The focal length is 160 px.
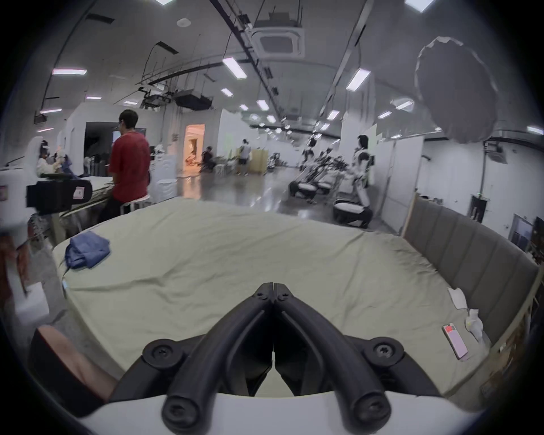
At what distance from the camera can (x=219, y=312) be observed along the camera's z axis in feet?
1.15

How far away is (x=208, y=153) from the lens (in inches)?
259.11

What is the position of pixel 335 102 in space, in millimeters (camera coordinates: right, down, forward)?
(2813, -5071, 5615)

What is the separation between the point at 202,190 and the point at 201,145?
14.873ft

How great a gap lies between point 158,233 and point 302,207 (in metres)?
2.97

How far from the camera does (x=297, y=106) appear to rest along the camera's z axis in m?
7.07

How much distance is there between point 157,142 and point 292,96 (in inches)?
276.47

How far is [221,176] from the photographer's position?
6.36 m

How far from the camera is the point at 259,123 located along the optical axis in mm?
7423

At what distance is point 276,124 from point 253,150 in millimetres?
2032

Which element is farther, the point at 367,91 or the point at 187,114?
the point at 187,114

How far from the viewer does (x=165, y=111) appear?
5514 millimetres

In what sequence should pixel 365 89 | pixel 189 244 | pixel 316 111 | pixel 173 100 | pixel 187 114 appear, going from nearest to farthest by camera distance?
pixel 189 244 < pixel 365 89 < pixel 173 100 < pixel 187 114 < pixel 316 111

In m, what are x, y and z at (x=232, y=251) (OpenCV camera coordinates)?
(-0.161, 0.138, 0.639)

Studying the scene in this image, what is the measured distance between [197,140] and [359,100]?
293.95 inches

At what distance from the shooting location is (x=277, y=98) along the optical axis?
700.2cm

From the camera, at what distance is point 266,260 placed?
0.61 metres

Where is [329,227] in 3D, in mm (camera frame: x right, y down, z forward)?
(395, 68, 1056)

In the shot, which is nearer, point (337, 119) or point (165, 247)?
point (165, 247)

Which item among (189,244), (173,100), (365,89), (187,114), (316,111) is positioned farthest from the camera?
(316,111)

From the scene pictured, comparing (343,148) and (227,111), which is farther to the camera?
(227,111)

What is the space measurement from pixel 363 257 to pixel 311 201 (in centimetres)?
323.2

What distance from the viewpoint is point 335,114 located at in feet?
19.91
